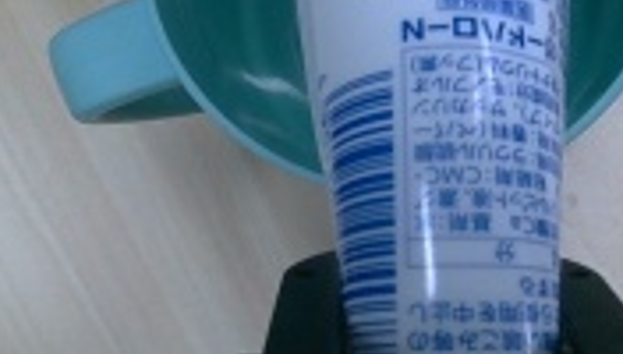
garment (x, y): Not in view
the tube at (433, 72) depth from viewpoint: 87 millimeters
camera depth of point (483, 274): 83 millimeters
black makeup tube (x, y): Black makeup tube not visible
Euclidean distance point (444, 341) to point (47, 12): 200 millimeters
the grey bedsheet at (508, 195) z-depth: Not in view
